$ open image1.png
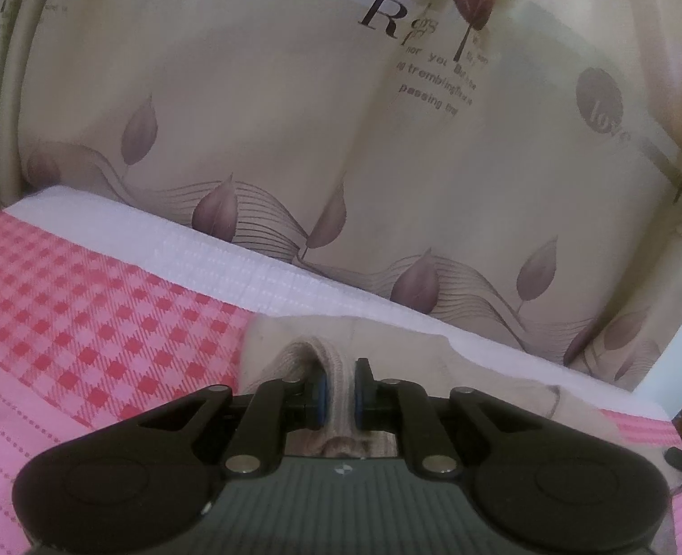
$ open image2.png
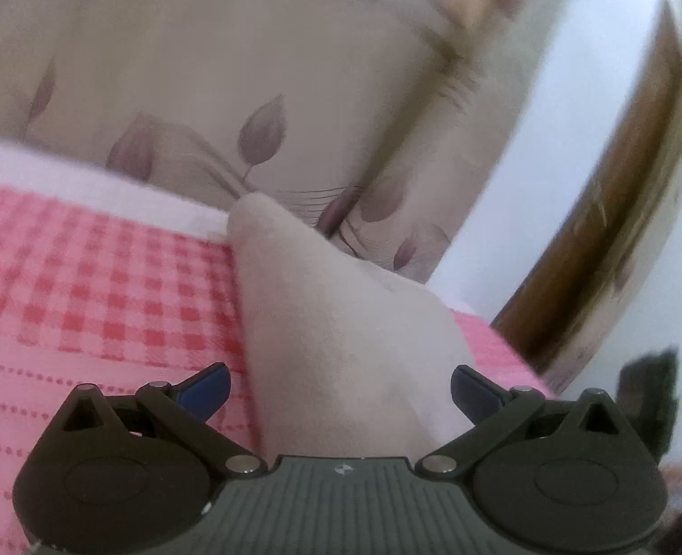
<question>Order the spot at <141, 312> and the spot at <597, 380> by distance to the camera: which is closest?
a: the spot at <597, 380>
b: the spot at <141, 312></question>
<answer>b</answer>
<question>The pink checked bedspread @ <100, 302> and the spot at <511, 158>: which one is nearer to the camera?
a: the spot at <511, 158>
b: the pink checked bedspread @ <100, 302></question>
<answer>b</answer>
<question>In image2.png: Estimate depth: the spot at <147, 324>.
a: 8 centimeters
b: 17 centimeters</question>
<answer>b</answer>
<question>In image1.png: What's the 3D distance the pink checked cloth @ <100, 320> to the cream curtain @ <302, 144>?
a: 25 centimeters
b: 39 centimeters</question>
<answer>a</answer>
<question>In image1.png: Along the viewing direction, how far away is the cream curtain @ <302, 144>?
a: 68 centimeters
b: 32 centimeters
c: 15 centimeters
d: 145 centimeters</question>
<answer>b</answer>
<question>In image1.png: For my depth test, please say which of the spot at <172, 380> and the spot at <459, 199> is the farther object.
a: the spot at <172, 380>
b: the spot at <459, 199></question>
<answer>b</answer>
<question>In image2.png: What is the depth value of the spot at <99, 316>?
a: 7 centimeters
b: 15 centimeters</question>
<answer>b</answer>
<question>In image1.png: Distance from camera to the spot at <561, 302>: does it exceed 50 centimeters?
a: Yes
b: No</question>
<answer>b</answer>
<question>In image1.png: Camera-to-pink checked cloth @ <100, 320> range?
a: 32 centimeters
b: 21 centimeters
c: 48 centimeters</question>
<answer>b</answer>
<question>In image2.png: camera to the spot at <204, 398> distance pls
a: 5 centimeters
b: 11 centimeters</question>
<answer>b</answer>
